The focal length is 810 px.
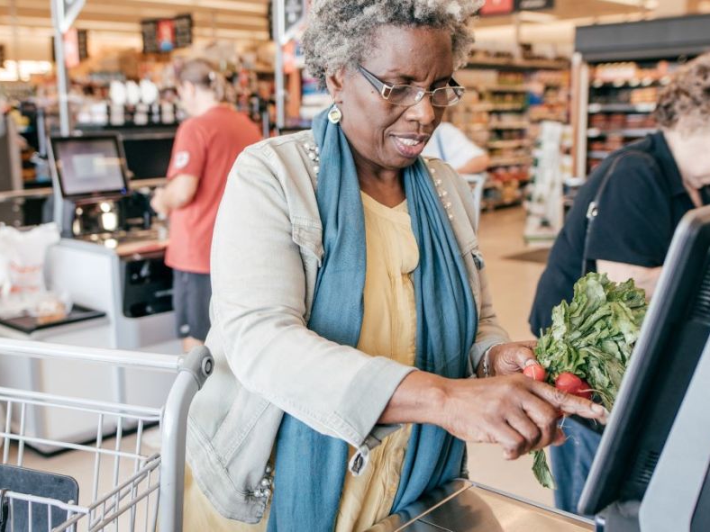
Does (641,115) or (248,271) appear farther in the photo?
(641,115)

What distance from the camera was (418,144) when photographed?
4.17 feet

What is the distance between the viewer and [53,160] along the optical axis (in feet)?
12.8

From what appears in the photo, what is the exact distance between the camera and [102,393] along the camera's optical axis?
3813 mm

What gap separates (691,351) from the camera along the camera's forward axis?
74 centimetres

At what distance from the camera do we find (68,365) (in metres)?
3.66

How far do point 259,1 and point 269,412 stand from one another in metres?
15.9

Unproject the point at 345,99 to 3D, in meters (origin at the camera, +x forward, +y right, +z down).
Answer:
(1.29, -0.02, -0.27)

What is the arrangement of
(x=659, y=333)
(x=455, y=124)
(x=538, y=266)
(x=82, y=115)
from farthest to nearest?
(x=455, y=124), (x=538, y=266), (x=82, y=115), (x=659, y=333)

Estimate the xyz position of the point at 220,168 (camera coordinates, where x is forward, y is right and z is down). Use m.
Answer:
(3.59, -0.60, -0.44)

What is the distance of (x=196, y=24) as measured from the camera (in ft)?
61.7

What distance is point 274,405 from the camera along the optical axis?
1.20 meters

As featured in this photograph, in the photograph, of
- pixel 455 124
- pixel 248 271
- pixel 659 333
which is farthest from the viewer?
pixel 455 124

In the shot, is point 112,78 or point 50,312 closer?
point 50,312

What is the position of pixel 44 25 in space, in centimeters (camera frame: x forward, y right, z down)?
(1866, -733, -568)

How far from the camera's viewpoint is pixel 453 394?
97 centimetres

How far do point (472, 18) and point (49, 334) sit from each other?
9.17ft

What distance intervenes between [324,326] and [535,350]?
34cm

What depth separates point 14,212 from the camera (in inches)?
172

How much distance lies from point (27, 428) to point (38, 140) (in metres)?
4.69

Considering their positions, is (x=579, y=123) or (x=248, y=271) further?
(x=579, y=123)

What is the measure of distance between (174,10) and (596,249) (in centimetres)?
1654

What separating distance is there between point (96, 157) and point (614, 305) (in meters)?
3.37
